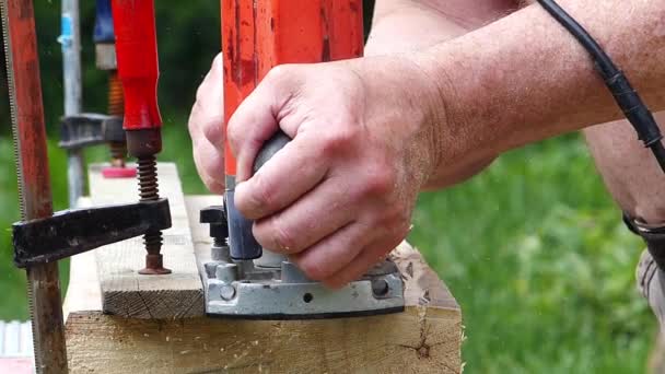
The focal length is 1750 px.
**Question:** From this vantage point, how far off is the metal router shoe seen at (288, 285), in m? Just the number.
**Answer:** 1.28

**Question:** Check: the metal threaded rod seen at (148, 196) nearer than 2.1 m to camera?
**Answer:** Yes

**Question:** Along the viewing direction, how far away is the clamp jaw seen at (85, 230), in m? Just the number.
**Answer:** 1.31

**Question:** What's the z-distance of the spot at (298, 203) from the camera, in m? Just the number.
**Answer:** 1.21

